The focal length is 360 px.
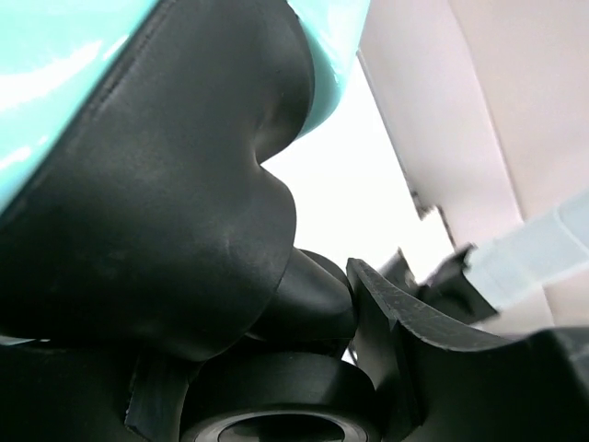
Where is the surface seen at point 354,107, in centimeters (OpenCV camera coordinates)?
(9.6, -17.8, 57.4)

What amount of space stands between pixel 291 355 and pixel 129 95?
0.067m

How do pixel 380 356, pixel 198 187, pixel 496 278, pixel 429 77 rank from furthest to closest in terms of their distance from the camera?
pixel 429 77, pixel 496 278, pixel 380 356, pixel 198 187

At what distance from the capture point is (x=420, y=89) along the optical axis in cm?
65.1

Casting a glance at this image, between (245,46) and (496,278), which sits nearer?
(245,46)

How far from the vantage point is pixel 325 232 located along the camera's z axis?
0.444 m

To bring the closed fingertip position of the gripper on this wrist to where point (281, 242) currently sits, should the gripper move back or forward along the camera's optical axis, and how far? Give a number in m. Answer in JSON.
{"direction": "back", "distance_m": 0.071}

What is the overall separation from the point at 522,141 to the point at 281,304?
653mm

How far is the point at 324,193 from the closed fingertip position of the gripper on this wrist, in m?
0.319

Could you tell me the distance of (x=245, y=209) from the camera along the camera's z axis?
0.236ft

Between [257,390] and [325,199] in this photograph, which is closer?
[257,390]

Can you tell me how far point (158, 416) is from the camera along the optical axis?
8.3 centimetres

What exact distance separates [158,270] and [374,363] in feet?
0.213

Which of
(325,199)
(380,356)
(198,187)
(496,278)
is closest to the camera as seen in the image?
(198,187)

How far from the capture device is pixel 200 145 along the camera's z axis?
0.064m

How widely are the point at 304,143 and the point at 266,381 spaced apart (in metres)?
0.396

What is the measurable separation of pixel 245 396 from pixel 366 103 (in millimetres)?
594

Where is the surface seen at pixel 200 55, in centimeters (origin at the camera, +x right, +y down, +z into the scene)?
(-1.6, -2.8, 6.1)

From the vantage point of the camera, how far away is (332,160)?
1.616ft

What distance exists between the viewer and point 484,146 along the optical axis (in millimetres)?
630

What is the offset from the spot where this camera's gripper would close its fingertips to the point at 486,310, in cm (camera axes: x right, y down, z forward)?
(20.0, 7.5, 21.3)

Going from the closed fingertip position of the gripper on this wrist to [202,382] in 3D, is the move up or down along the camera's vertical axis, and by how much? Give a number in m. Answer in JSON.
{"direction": "down", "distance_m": 0.025}

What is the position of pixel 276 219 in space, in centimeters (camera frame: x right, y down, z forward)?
(-0.4, 0.0, 7.8)

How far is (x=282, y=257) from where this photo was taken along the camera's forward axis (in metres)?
0.078

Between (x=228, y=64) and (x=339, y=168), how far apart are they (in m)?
0.444

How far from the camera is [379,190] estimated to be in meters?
0.569
